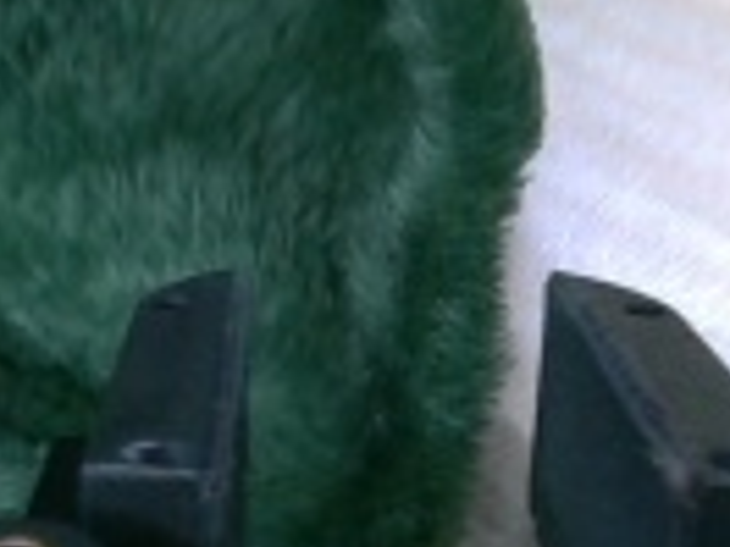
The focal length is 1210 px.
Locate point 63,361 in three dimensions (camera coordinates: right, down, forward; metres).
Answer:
(-0.028, 0.008, 0.111)

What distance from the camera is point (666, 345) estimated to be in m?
0.087

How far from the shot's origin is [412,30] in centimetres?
10.0

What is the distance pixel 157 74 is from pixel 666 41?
59 mm

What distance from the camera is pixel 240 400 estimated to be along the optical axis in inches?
3.05

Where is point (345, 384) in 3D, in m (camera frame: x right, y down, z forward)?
(-0.002, 0.010, 0.105)

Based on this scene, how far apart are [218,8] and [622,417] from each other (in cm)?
6.3

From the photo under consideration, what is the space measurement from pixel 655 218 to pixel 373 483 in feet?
0.165

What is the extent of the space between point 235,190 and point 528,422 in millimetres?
35

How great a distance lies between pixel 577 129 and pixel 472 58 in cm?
4.1

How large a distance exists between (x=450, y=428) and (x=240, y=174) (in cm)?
3.4

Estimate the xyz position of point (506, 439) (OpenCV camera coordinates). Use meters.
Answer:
(0.012, 0.014, 0.106)

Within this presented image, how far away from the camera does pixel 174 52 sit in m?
0.121

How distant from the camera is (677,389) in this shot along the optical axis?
3.19 inches

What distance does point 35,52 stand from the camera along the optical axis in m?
0.126

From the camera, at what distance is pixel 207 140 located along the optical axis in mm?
118

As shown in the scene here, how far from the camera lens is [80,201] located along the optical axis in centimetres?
12.0

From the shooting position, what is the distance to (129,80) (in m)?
0.122
